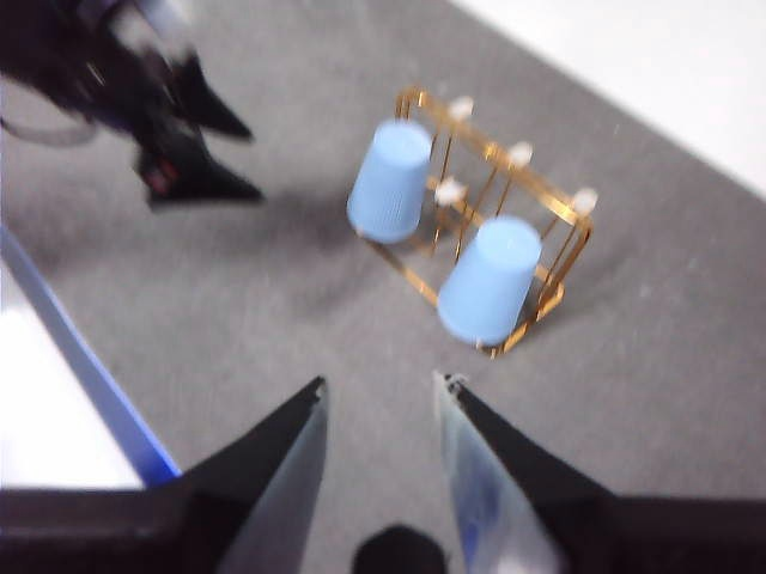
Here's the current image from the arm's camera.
With pixel rows counted downward from the top edge, which has the smaller row number, the blue strip or the blue ribbed cup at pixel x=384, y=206?

the blue ribbed cup

Keeping the blue strip visible while masking the blue ribbed cup, from which side of the image should a card slide in: left or right?

right

For someone standing opposite the camera and facing it, is the blue ribbed cup to their left or right of the blue strip?

left

